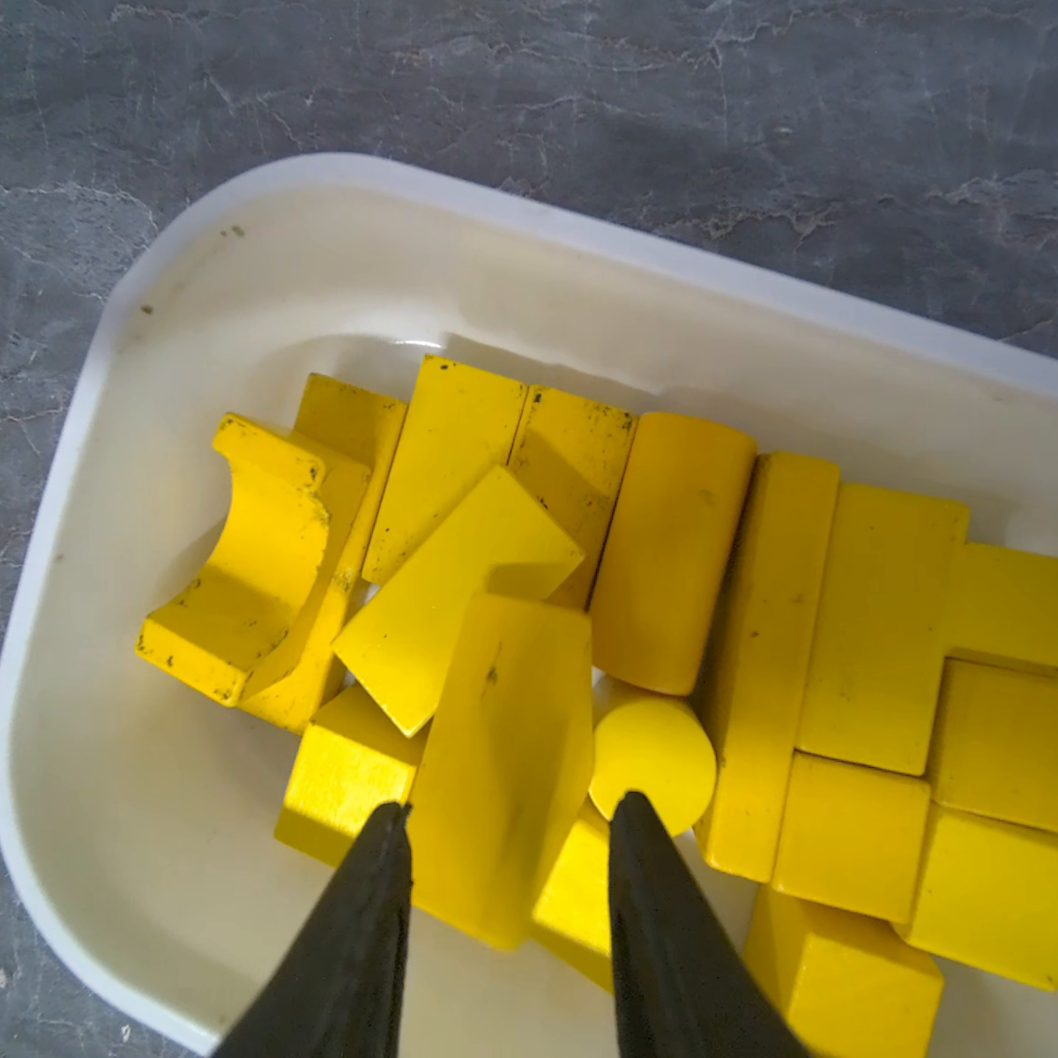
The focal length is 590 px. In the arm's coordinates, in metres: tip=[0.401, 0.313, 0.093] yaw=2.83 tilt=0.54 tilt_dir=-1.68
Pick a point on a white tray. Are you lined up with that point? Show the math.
White tray: at (312, 257)
Where the gripper would land: (514, 815)
Gap right in the picture ~ -0.050 m
Gap up in the picture ~ 0.109 m
Picture right, in the arm's axes = (cos(yaw), sin(yaw)) = (cos(2.83), sin(2.83)) = (-0.952, 0.307)
Picture up, in the arm's axes = (-sin(yaw), cos(yaw)) = (-0.307, -0.952)
Move = gap right * picture right + gap up * picture up = -0.050 * (-0.952, 0.307) + 0.109 * (-0.307, -0.952) = (0.014, -0.119) m
Target = tip + move = (0.401, 0.313) + (0.014, -0.119) = (0.415, 0.194) m
Distance to move = sqrt(0.014**2 + (-0.119)**2) = 0.120 m
Lined up (within 0.02 m)? 0.120 >= 0.02, so no
